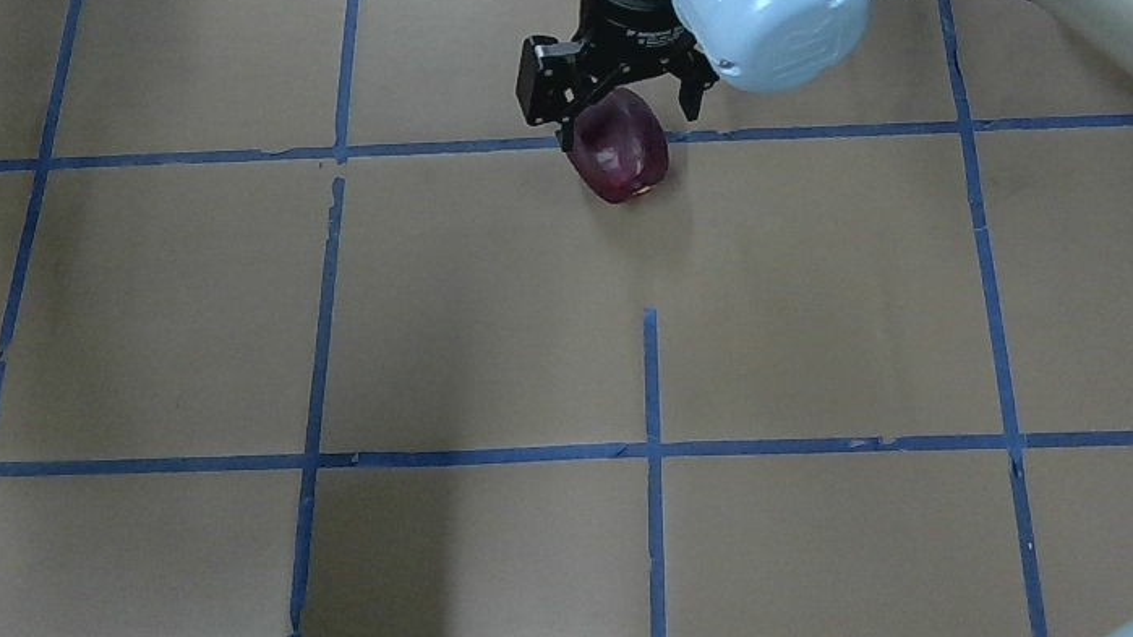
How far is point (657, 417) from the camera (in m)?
0.80
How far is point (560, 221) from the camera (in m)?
0.86
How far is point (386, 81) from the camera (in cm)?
91.6
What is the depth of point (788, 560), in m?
0.75
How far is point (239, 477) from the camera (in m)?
0.80
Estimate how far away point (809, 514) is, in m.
0.77
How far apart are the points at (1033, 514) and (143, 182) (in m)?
0.70
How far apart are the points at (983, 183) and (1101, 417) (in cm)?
18.5
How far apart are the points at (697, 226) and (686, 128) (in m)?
0.08
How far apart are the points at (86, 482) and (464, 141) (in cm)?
36.2
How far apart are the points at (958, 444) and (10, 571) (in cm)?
65.4
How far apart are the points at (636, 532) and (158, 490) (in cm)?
33.7
